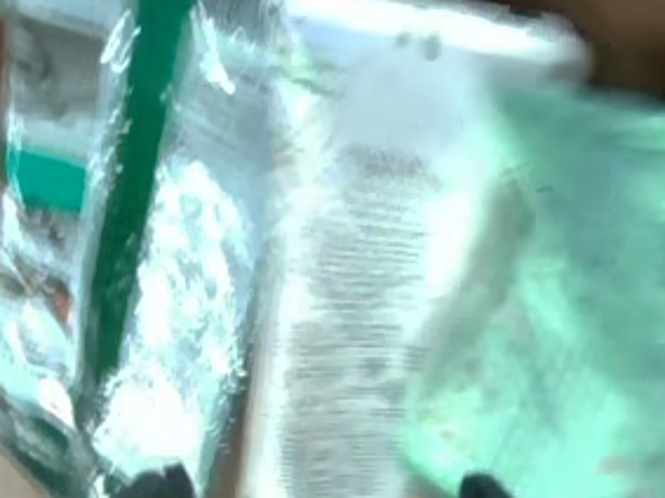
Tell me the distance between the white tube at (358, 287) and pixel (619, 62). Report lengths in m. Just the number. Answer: 0.088
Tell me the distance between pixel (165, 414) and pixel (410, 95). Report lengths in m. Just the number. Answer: 0.174
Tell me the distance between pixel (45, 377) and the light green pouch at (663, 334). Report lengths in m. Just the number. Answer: 0.258
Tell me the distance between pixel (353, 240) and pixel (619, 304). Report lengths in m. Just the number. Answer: 0.067
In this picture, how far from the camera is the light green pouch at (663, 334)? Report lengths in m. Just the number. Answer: 0.169
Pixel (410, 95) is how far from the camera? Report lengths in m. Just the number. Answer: 0.194
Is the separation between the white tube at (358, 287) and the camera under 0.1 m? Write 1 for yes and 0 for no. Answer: 0
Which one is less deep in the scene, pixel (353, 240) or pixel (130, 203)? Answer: pixel (353, 240)
